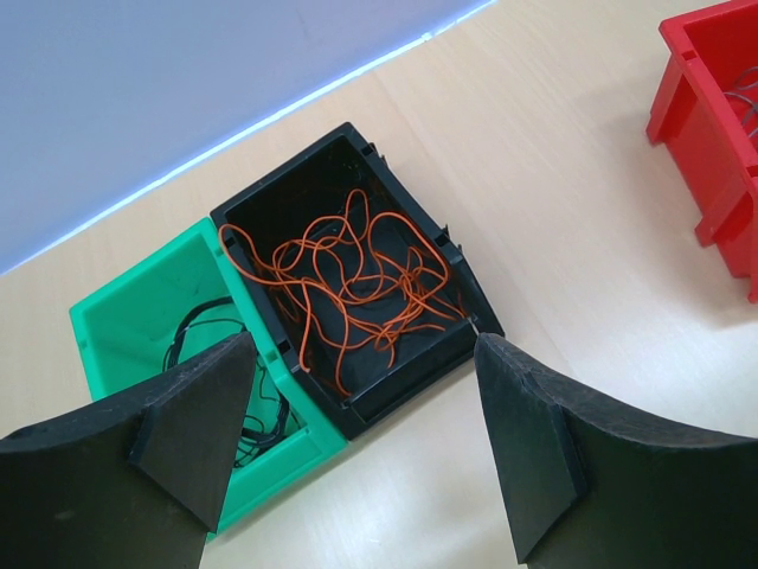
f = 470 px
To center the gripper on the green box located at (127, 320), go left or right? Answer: left
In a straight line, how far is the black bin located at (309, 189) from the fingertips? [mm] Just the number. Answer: 223
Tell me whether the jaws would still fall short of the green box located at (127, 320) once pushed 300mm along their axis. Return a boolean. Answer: False
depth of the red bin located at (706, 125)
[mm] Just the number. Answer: 281
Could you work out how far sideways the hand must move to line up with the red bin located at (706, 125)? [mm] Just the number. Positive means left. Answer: -205
